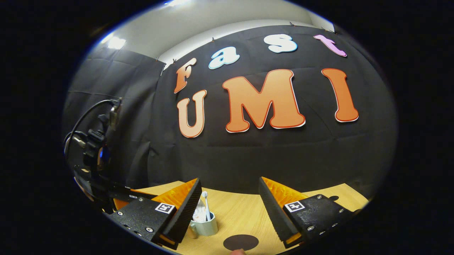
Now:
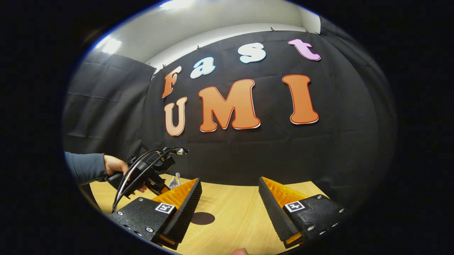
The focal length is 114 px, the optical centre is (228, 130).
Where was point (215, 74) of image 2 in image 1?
[240, 64]
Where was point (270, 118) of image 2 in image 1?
[315, 115]
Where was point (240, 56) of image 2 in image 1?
[268, 45]
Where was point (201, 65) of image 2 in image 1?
[221, 55]
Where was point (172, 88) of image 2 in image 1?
[187, 81]
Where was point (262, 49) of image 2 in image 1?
[291, 40]
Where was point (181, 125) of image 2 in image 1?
[200, 124]
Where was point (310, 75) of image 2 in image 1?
[344, 70]
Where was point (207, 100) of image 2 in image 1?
[235, 93]
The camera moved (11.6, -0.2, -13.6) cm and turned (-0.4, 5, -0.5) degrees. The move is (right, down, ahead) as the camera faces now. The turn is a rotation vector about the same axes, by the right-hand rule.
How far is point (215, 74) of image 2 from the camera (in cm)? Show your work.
Match in image 1: (240, 64)
Lens distortion: too large to triangulate
Depth ≈ 65.3 cm
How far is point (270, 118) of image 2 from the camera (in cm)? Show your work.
Match in image 1: (315, 115)
Lens distortion: too large to triangulate
Depth ≈ 51.6 cm
